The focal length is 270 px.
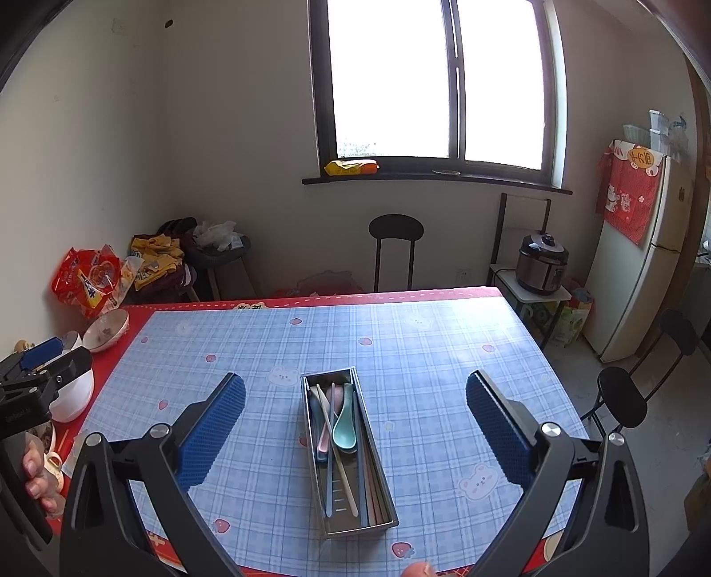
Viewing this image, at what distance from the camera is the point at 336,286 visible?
143.3cm

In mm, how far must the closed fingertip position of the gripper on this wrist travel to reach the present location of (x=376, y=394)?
370

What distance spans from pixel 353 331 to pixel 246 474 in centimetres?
38.0

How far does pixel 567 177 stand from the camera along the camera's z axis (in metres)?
1.164

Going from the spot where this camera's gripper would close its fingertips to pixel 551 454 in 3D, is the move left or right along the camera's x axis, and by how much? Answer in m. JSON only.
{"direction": "right", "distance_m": 0.054}

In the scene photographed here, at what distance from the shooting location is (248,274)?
1408mm

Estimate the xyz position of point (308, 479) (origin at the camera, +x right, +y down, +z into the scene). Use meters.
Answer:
(-0.068, 0.275, 0.337)

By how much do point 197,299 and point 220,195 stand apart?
0.561 meters

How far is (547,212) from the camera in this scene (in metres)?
1.284

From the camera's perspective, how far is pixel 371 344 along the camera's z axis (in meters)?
0.578

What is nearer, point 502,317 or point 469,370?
point 469,370

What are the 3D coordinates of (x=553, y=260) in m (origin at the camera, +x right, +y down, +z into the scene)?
(0.956, -0.168, 1.047)

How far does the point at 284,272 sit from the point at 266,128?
77.4cm

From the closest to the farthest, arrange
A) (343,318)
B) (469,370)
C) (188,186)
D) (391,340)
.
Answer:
1. (469,370)
2. (391,340)
3. (343,318)
4. (188,186)

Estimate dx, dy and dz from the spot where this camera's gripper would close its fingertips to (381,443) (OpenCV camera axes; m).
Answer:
(0.042, 0.197, 0.257)

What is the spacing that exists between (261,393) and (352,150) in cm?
123.6

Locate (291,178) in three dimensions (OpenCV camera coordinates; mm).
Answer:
(-299, -565, 1218)

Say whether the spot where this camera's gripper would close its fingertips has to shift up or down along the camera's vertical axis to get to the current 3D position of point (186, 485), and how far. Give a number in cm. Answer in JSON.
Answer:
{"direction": "down", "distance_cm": 2.3}

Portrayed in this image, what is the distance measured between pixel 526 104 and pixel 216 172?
1.794m

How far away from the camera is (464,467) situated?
33.0cm

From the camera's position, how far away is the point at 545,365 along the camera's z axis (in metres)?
0.468

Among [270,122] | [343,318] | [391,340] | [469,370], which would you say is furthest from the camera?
[270,122]

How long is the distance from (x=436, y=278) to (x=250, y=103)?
1379mm

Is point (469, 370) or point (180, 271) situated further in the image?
point (180, 271)

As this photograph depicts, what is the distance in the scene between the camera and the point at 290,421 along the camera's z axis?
426 mm

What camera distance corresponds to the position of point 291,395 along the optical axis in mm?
473
